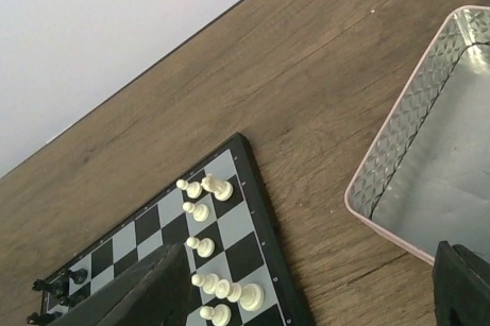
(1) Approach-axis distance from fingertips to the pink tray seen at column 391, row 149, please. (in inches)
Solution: About 7.7 inches, forward only.
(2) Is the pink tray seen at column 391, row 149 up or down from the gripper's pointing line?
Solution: It's down.
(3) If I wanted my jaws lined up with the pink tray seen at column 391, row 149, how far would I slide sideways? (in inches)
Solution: Maybe 2.4 inches to the right.
